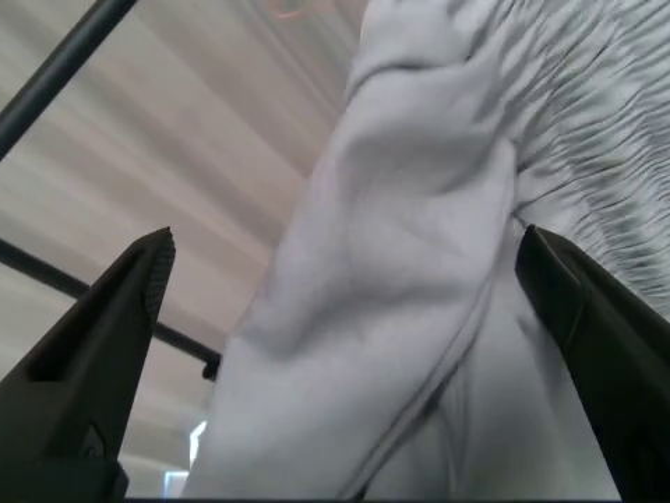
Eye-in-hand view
<question>How far is pixel x=237, y=123 from me, looking through this camera? Tell me briefly.</question>
<answer>About 121.1 cm.</answer>
<question>How far is pixel x=159, y=56 from me, looking through this camera? Tell me briefly.</question>
<answer>About 102.8 cm.</answer>
<question>How far is pixel x=285, y=23 from me, looking through this camera? Tell me briefly.</question>
<answer>About 116.0 cm.</answer>
<question>How far is pixel x=285, y=134 from me, looking through this camera? Tell me briefly.</question>
<answer>About 130.6 cm.</answer>
<question>How far is pixel x=101, y=76 from me, looking through this camera? Tell me briefly.</question>
<answer>About 97.7 cm.</answer>
